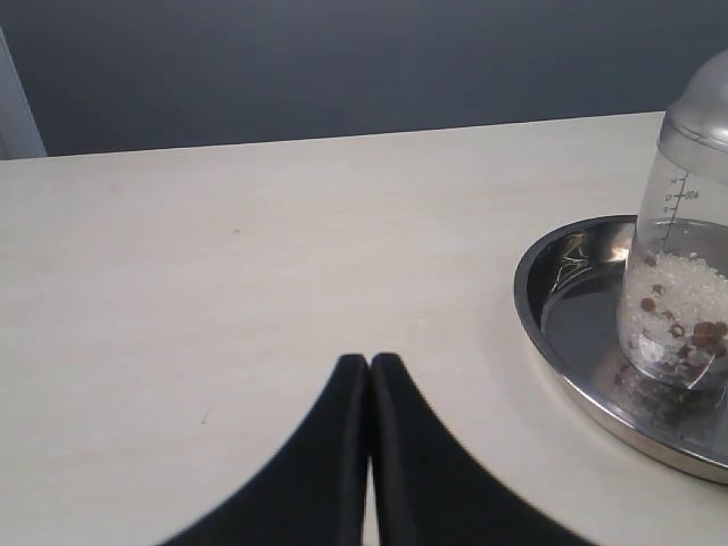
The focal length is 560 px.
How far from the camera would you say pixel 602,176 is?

586 mm

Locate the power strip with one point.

This image doesn't seem to have a power strip in it.

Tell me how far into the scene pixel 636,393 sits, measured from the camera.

346 mm

